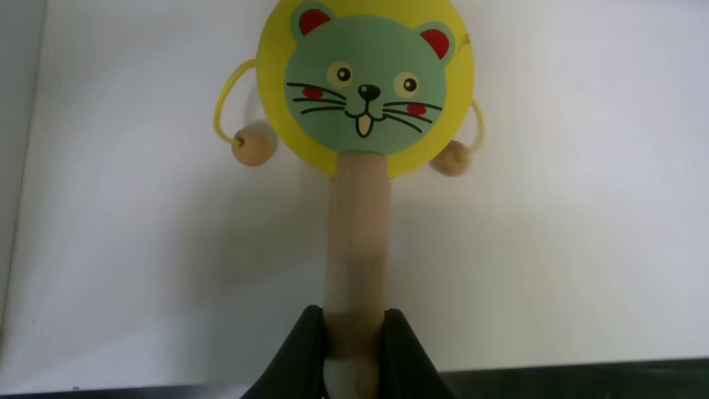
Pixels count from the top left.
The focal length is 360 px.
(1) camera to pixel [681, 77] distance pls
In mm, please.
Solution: 143 millimetres
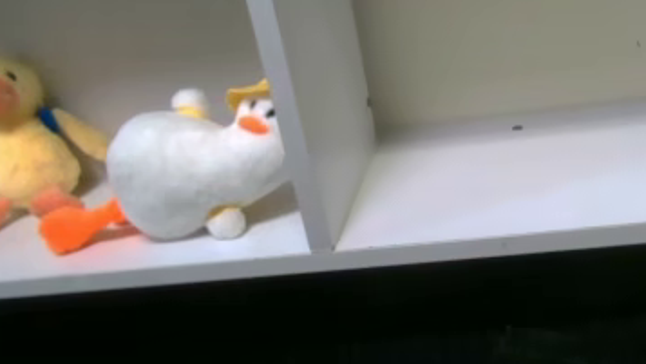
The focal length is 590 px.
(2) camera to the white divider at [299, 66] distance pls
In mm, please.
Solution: 302 millimetres
